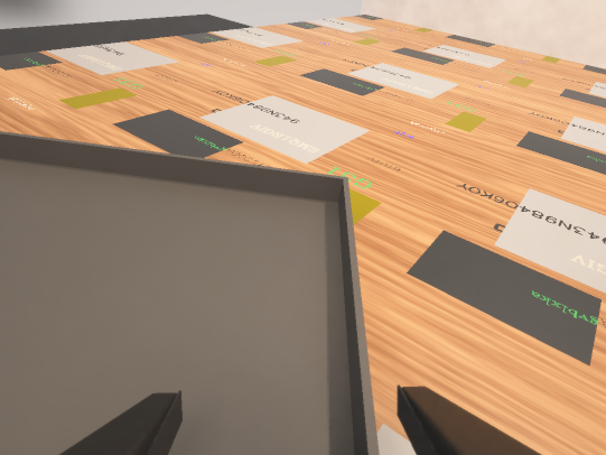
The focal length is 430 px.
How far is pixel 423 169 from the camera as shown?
0.299 meters

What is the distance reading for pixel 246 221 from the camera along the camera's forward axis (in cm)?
21.3

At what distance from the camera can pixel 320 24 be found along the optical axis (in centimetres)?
72.9

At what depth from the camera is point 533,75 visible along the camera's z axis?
1.963 ft

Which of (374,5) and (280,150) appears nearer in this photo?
(280,150)

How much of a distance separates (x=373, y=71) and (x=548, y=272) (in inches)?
14.12

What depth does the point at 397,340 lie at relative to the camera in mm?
166

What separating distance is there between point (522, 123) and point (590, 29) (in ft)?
1.419

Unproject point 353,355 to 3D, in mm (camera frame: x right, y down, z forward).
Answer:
(17, 43, 144)

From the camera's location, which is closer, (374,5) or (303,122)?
(303,122)

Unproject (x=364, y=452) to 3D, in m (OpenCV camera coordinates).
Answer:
(0.016, 0.059, 0.113)

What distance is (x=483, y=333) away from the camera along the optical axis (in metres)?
0.176

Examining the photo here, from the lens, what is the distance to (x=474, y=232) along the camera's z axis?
0.240m

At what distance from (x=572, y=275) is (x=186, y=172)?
206mm

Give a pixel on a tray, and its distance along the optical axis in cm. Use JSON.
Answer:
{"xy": [140, 312], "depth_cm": 15.6}

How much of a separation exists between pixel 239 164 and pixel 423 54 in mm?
495

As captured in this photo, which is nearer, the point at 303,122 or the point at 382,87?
the point at 303,122

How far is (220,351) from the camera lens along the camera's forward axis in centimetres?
14.7
